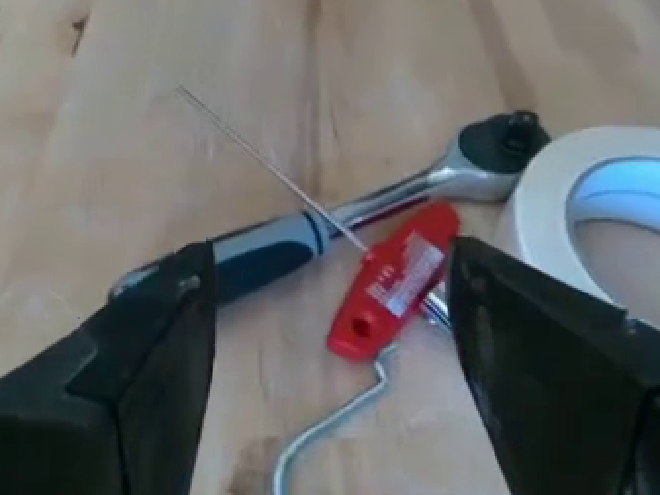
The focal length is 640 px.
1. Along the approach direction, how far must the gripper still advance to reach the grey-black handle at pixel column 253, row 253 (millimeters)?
around 106 millimeters
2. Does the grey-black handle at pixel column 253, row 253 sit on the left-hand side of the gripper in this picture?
yes
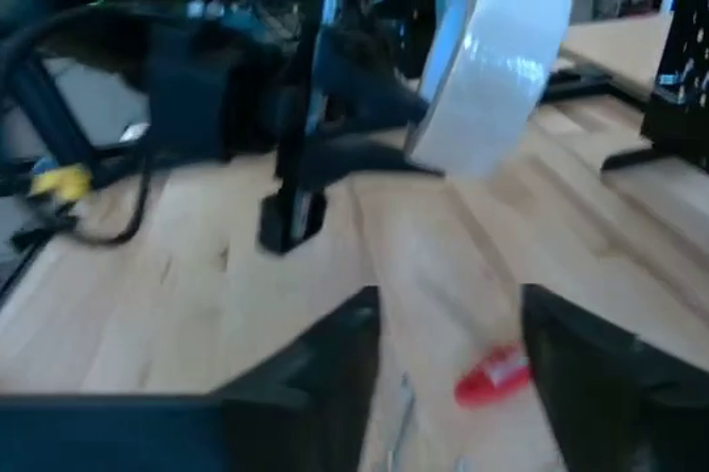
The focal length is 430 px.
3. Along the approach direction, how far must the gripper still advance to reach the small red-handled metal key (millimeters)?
around 118 millimeters
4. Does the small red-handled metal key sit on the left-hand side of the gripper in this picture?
no
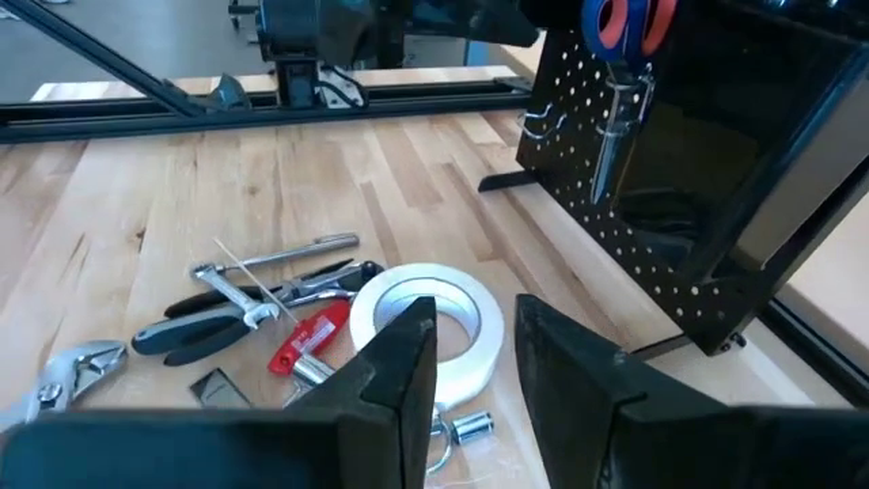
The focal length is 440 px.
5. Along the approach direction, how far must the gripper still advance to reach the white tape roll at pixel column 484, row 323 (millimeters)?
around 182 millimeters
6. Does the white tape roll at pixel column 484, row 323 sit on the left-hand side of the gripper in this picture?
no
